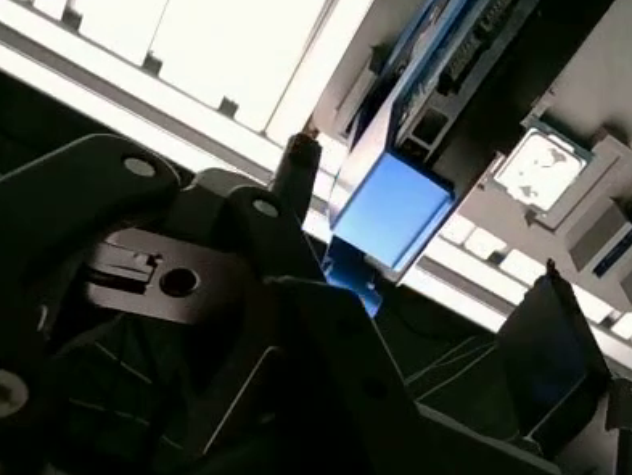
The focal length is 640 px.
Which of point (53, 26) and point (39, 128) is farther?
point (39, 128)

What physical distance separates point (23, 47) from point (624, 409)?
0.309m

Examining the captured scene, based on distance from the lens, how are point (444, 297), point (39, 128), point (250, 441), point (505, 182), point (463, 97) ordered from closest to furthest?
point (250, 441) < point (463, 97) < point (505, 182) < point (444, 297) < point (39, 128)

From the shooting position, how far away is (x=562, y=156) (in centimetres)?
28.6

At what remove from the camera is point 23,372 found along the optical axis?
65mm

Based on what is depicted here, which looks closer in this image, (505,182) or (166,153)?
(505,182)

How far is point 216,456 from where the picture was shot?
72mm

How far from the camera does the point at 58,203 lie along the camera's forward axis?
0.089m

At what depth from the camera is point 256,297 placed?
97mm

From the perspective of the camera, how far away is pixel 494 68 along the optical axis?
142 millimetres

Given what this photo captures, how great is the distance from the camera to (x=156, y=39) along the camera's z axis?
12.10 inches

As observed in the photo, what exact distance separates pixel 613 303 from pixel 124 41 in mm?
282

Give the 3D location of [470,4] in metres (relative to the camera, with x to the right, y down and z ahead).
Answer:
(0.038, -0.057, 0.155)

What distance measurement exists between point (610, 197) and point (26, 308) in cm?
29.3

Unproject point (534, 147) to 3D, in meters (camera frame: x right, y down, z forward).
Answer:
(0.100, -0.041, 0.286)

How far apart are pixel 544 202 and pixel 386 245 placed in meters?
0.164

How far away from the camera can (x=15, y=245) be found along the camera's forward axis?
0.079 meters

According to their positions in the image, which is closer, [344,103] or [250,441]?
[250,441]

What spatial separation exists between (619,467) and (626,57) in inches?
9.43

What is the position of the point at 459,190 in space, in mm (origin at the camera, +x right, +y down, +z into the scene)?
(36, -12, 157)

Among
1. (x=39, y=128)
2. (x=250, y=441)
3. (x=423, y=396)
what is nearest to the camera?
(x=250, y=441)

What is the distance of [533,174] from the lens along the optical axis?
29.2cm

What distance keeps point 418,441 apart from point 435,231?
0.093 meters
